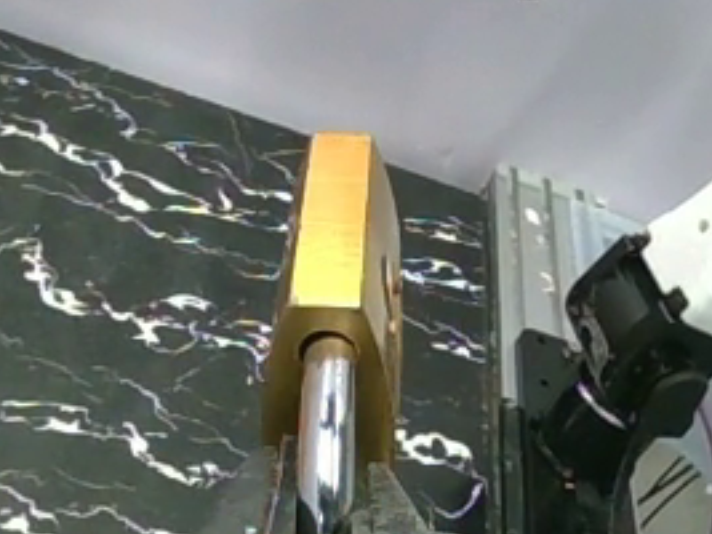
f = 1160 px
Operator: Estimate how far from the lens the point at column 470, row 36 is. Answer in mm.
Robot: It's roughly 855 mm from the lens.
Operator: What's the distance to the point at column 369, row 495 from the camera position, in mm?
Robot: I'd estimate 124 mm.
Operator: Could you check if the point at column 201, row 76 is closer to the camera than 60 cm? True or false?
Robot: False.
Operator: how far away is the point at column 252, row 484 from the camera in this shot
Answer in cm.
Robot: Maybe 12.7 cm.
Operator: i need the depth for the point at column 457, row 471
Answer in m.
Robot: About 0.669 m from the camera.
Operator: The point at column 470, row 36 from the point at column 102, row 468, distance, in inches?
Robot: Somewhere around 17.4 in.
